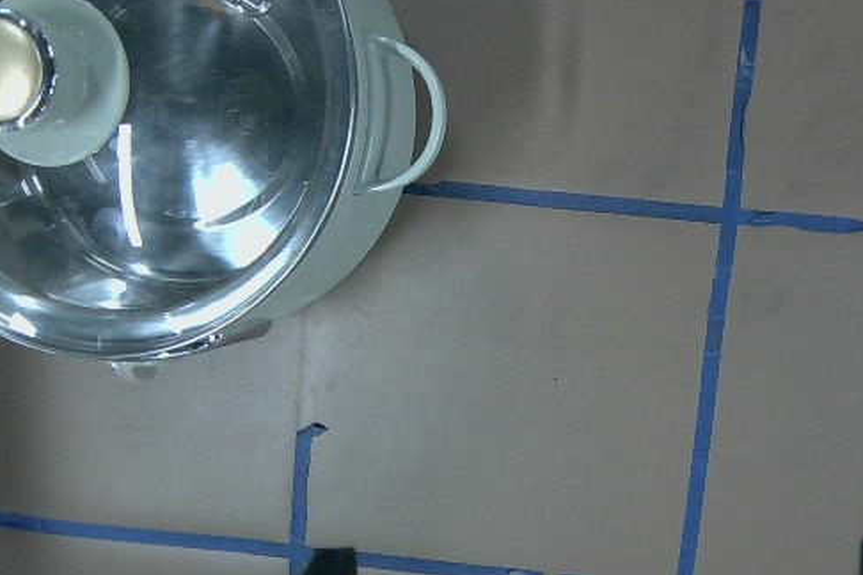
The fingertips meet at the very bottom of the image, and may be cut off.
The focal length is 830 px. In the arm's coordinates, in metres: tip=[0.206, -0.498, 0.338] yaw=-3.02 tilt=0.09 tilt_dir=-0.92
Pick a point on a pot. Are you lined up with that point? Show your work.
Pot: pixel (192, 64)
Spot straight below the gripper: (588, 338)
Gap right in the picture: about -0.202 m
Gap up in the picture: about 0.156 m
Picture right, in the arm's axes = (cos(yaw), sin(yaw)) = (cos(-3.02), sin(-3.02)) = (-0.993, -0.121)
Picture up, in the arm's axes = (-sin(yaw), cos(yaw)) = (0.121, -0.993)
Move = gap right * picture right + gap up * picture up = -0.202 * (-0.993, -0.121) + 0.156 * (0.121, -0.993) = (0.219, -0.130) m
New position = tip + move = (0.206, -0.498) + (0.219, -0.130) = (0.425, -0.628) m
Length of the move = sqrt(0.219^2 + (-0.130)^2) = 0.255 m
Lined up (within 0.02 m)? 0.255 >= 0.02, so no
